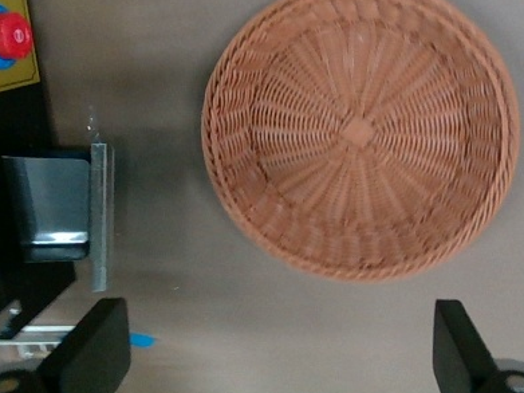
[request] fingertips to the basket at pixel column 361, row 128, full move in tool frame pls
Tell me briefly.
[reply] It's 5.1 centimetres right, 0.6 centimetres up and 36.1 centimetres forward.
